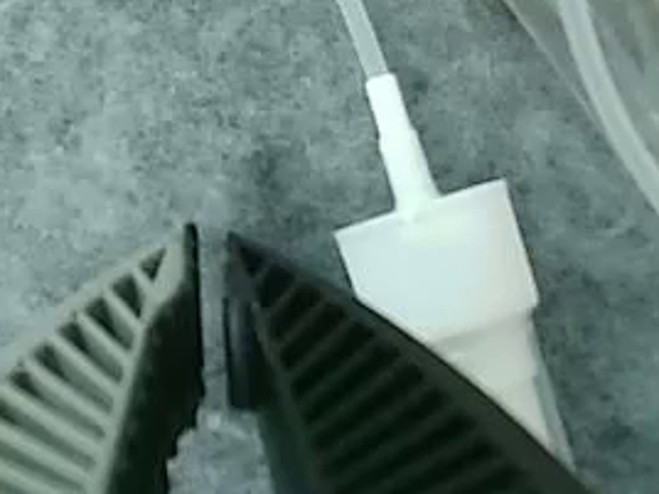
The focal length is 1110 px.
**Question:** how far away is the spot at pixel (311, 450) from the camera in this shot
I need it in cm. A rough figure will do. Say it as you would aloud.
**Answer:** ten centimetres

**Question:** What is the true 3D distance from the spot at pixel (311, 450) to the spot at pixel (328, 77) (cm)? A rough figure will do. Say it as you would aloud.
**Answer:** six centimetres

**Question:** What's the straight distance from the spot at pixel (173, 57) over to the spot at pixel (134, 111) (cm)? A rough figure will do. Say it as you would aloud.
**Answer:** one centimetre

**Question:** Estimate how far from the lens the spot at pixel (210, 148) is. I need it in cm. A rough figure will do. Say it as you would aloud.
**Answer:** fifteen centimetres

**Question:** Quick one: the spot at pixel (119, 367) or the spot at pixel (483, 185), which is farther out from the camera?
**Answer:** the spot at pixel (483, 185)

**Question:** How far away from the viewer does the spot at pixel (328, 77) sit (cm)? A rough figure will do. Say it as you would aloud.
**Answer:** fifteen centimetres

